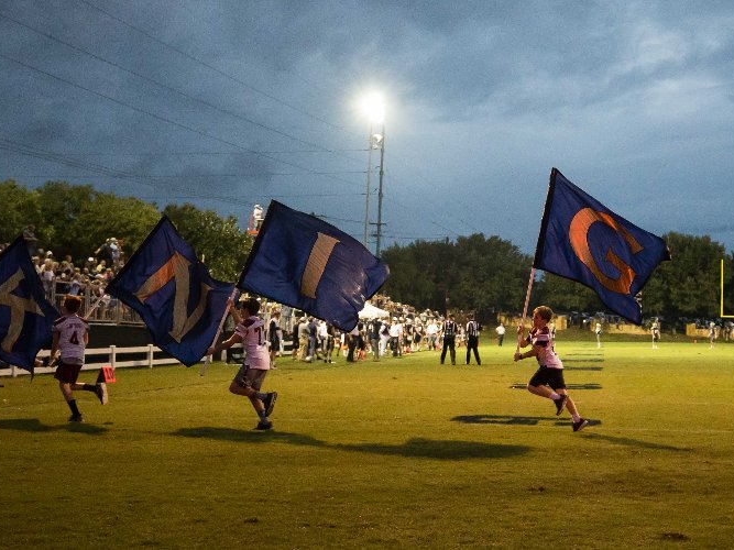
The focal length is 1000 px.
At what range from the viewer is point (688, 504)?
8.45m

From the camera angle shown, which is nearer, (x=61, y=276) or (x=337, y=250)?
(x=337, y=250)

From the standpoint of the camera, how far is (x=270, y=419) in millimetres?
16683

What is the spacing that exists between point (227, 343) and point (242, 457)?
8.89 feet

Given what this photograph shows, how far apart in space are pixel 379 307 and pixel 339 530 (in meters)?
60.4

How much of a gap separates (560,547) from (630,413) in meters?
11.5

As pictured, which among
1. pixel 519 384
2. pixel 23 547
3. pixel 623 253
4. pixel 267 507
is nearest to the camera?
pixel 23 547

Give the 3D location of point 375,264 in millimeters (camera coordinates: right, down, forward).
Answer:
(162, -167, 16280)

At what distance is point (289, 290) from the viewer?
1534cm

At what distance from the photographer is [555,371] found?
48.7ft

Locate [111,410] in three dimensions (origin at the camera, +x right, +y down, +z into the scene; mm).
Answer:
(-4501, 2432, 18690)

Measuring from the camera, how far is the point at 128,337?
37530mm

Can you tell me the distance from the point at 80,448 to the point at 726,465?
25.7 feet

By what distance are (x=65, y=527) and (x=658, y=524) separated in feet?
14.8

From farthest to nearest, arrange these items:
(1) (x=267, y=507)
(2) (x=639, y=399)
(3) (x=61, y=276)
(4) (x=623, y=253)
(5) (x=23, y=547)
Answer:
(3) (x=61, y=276) → (2) (x=639, y=399) → (4) (x=623, y=253) → (1) (x=267, y=507) → (5) (x=23, y=547)

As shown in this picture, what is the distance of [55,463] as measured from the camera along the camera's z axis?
11.6 metres

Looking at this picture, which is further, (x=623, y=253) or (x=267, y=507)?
(x=623, y=253)

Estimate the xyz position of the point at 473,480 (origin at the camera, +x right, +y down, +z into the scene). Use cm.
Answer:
(107, 206, 1000)

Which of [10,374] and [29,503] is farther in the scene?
[10,374]

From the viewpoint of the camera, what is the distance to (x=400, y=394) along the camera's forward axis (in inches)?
901

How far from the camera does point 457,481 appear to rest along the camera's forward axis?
994 centimetres

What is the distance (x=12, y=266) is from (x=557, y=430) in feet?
31.2

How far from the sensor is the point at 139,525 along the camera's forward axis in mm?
7891
